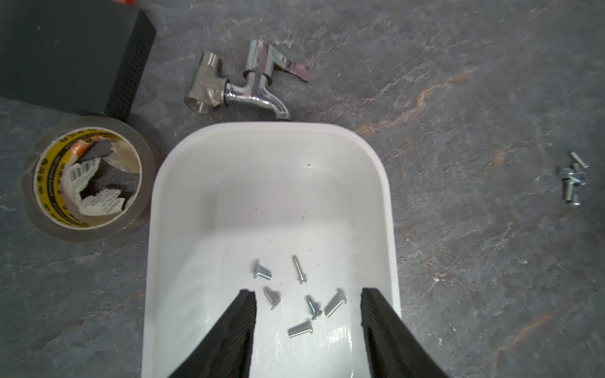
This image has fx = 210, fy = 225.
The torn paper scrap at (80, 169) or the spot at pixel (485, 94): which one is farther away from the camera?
The spot at pixel (485, 94)
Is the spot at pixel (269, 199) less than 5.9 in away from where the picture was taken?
Nope
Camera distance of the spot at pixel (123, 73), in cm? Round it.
About 19 cm
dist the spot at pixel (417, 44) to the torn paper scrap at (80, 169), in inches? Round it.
About 15 in
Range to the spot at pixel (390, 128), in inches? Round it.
About 9 in
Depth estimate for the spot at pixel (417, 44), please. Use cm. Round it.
About 26 cm
